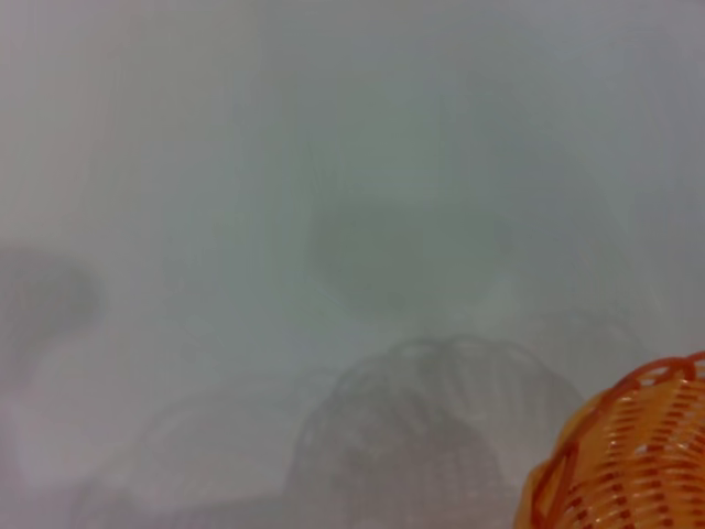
<question>Where along the depth axis is point column 445, row 478, counting from the camera (cm)? Digits only.</question>
<answer>29.6</answer>
<question>Where along the depth axis is point column 522, row 53, counting from the camera (cm)? Digits only.</question>
<answer>42.8</answer>
<question>Need the closer of point column 392, row 148 and point column 593, row 141 to the camera.</question>
<answer>point column 392, row 148</answer>
<question>Please determine how far apart point column 445, row 478 and point column 392, row 148 are. Give it in cm. Digits only.</question>
<answer>16.3</answer>
<question>What is the depth value of point column 673, row 128 (cm)? Digits only.</question>
<answer>49.0</answer>
<question>Of point column 176, row 378 and point column 514, row 33, which sits deeper in the scene?</question>
<answer>point column 514, row 33</answer>
<question>Determine the distance from point column 176, row 378 to point column 593, row 141. Give it in cm. Digits only.</question>
<answer>31.3</answer>
<question>What distance is there between point column 522, row 53 and point column 673, row 128 (cm)? Digits only.</question>
<answer>14.4</answer>
